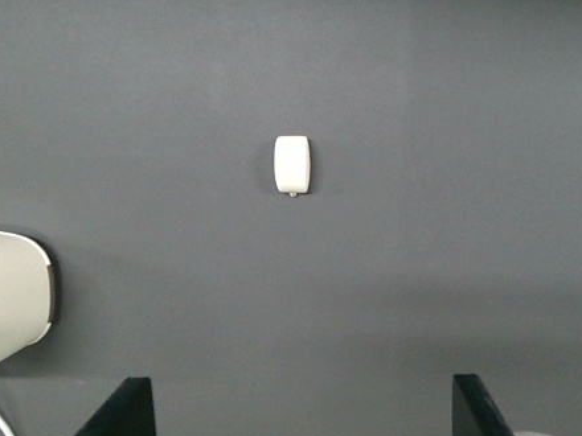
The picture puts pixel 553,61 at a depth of 54 cm.
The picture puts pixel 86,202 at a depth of 62 cm.
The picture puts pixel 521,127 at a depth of 55 cm.
